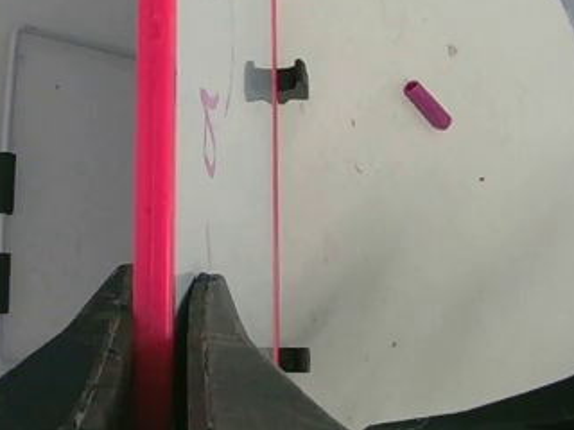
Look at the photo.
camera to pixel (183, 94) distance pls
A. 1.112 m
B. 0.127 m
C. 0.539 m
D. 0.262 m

B

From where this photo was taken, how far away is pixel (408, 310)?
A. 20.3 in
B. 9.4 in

A

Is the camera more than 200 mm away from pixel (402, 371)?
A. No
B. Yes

B

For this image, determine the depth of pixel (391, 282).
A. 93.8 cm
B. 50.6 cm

B

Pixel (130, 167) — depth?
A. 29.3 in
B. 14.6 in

B

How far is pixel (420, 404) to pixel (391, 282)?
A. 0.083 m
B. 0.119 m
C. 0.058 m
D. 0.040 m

A

